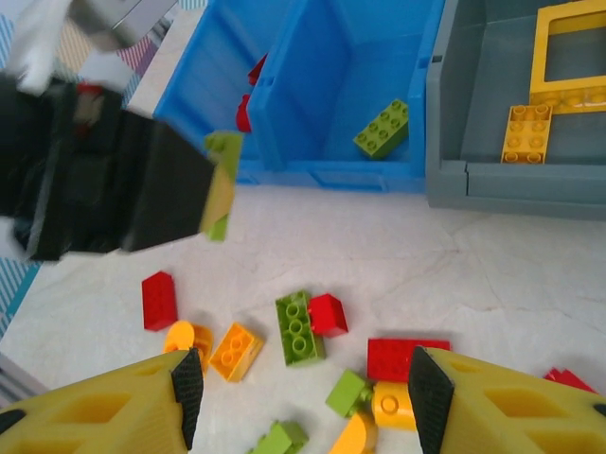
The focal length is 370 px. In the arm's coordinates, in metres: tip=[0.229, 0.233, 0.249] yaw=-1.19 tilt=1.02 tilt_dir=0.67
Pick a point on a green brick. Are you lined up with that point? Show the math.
Green brick: pixel (299, 327)
Spot straight below the gripper: (438, 408)
Offset right in the picture ≈ -0.110 m
Offset up in the picture ≈ 0.071 m
Picture right, in the arm's axes = (cos(yaw), sin(yaw)) = (cos(-1.19), sin(-1.19)) = (0.372, -0.928)
Picture up, in the arm's axes = (-sin(yaw), cos(yaw)) = (0.928, 0.372)
Move = offset right · picture right + offset up · picture up = -0.110 · (0.372, -0.928) + 0.071 · (0.928, 0.372) = (0.025, 0.128) m
New position = tip + move = (0.229, 0.233) + (0.025, 0.128) = (0.254, 0.361) m
Length of the move = √(0.025² + 0.128²) = 0.130 m
Lined up (within 0.02 m)? 0.130 ≥ 0.02, so no
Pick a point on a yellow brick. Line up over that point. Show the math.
Yellow brick: pixel (526, 132)
Spot straight below the gripper: (438, 408)
Offset right in the picture ≈ 0.113 m
Offset up in the picture ≈ 0.205 m
Picture right, in the arm's axes = (cos(yaw), sin(yaw)) = (cos(-1.19), sin(-1.19)) = (0.372, -0.928)
Picture up, in the arm's axes = (-sin(yaw), cos(yaw)) = (0.928, 0.372)
Move = offset right · picture right + offset up · picture up = 0.113 · (0.372, -0.928) + 0.205 · (0.928, 0.372) = (0.232, -0.029) m
New position = tip + move = (0.229, 0.233) + (0.232, -0.029) = (0.461, 0.204) m
Length of the move = √(0.232² + (-0.029)²) = 0.234 m
Lined up before the move (within 0.02 m)? 0.234 ≥ 0.02, so no
